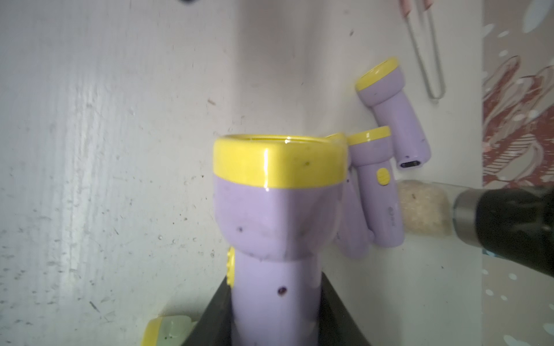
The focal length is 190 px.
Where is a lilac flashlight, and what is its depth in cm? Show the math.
Pixel: (379, 85)
Opposite edges: (373, 67), (413, 167)
Apparent size = √((413 - 373)² + (167 - 67)²) = 108 px
Physical size ≈ 11.8 cm
Depth = focal length × physical size / apparent size = 190 × 11.8 / 108 = 20.8 cm
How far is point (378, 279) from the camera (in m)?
0.244
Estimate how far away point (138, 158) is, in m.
0.170
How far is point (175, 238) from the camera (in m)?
0.177
